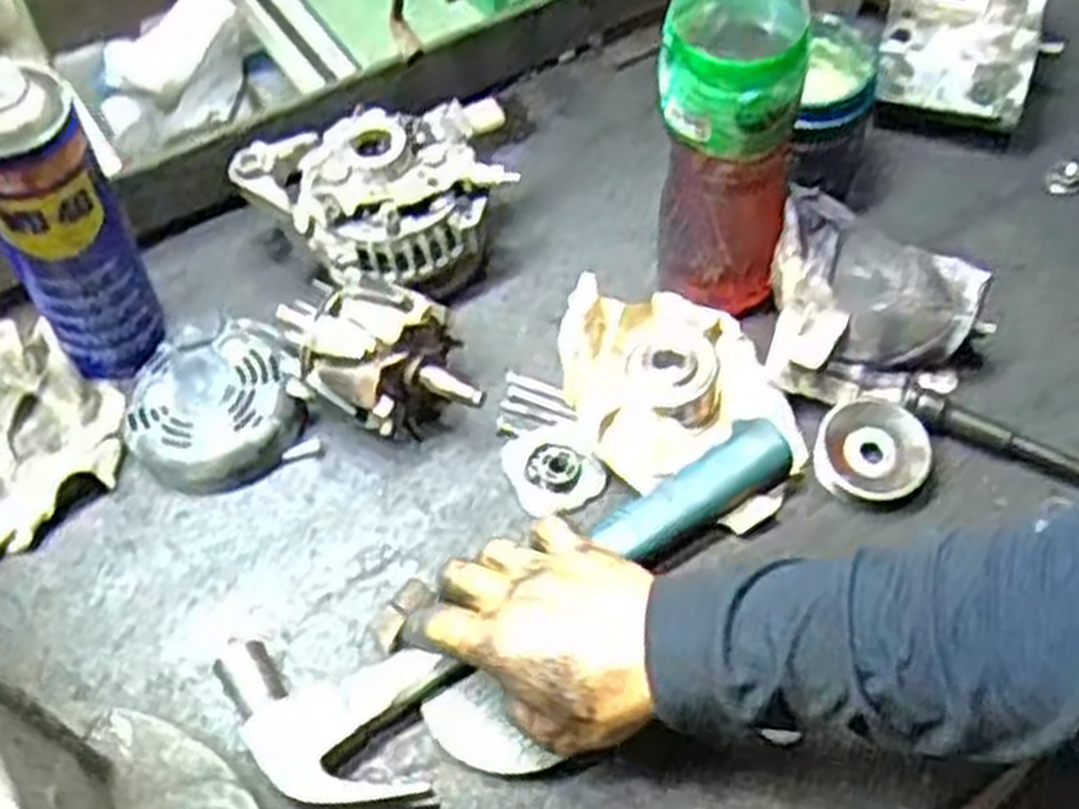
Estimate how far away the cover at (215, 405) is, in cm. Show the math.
Opposite edges: (126, 405), (305, 405)
Physical size ≈ 10.8 cm
Size in pixels = 305 − 126 = 179 px
Focal length ≈ 1140 px
Distance from the camera = focal length × physical size / size in pixels = 1140 × 10.8 / 179 = 68.8 cm
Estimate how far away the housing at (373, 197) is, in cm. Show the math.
Opposite edges: (228, 176), (519, 176)
Physical size ≈ 18.2 cm
Size in pixels = 519 − 228 = 291 px
Distance from the camera = focal length × physical size / size in pixels = 1140 × 18.2 / 291 = 71.3 cm
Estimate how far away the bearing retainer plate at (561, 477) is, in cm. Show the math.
Opposite edges: (534, 429), (574, 510)
Physical size ≈ 5.5 cm
Size in pixels = √((574 − 534)² + (510 − 429)²) = 90 px
Distance from the camera = focal length × physical size / size in pixels = 1140 × 5.5 / 90 = 69.7 cm
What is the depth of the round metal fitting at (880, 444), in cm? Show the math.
Opposite edges: (812, 452), (933, 452)
Physical size ≈ 7.5 cm
Size in pixels = 933 − 812 = 121 px
Distance from the camera = focal length × physical size / size in pixels = 1140 × 7.5 / 121 = 70.7 cm
